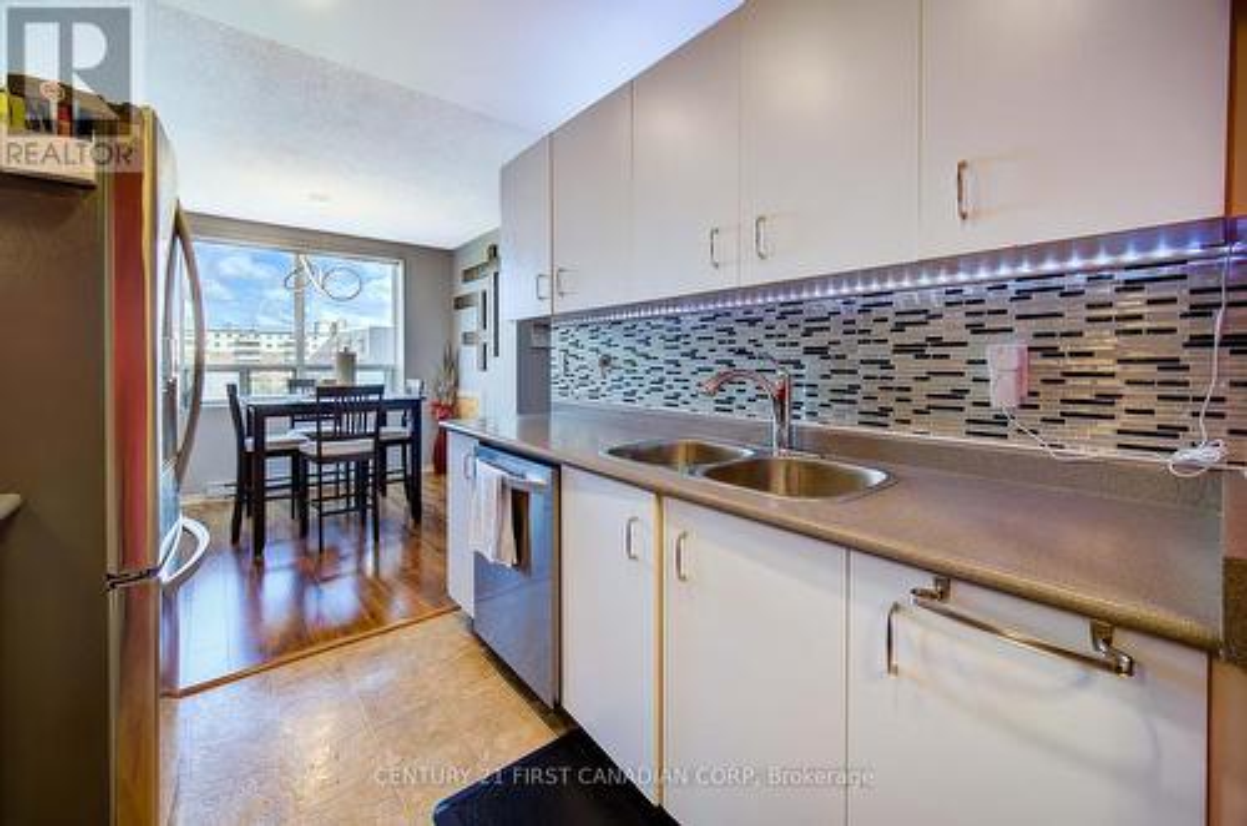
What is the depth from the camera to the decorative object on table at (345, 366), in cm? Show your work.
Edge pixels: (345, 346), (344, 385)
Physical size across the line of sight: about 28.1 cm
Size in pixels = sqrt((345 - 344)^2 + (385 - 346)^2) = 39 px
Focal length: about 530 px
Distance from the camera = focal length * physical size / size in pixels = 530 * 28.1 / 39 = 381.9 cm
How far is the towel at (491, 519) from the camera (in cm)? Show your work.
Edge pixels: (486, 462), (494, 563)
Physical size across the line of sight: about 33.4 cm
Size in pixels = sqrt((494 - 486)^2 + (563 - 462)^2) = 101 px
Distance from the camera = focal length * physical size / size in pixels = 530 * 33.4 / 101 = 175.3 cm
